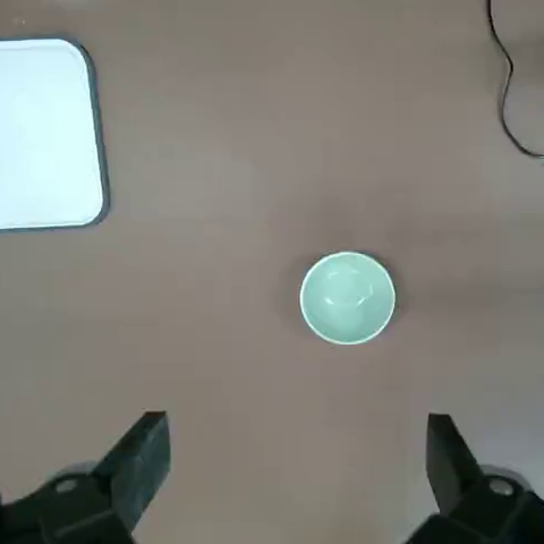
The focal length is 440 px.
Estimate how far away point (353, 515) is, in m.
0.672
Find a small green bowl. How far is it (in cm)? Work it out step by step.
Pixel: (348, 289)
Opposite edges: (299, 298), (394, 298)
Apparent span = 394 − 299 = 95 px
Physical span ≈ 12.8 cm
Depth = focal length × physical span ÷ apparent span = 440 × 12.8 ÷ 95 = 59.3 cm
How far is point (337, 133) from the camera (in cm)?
58.1
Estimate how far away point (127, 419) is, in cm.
65.5
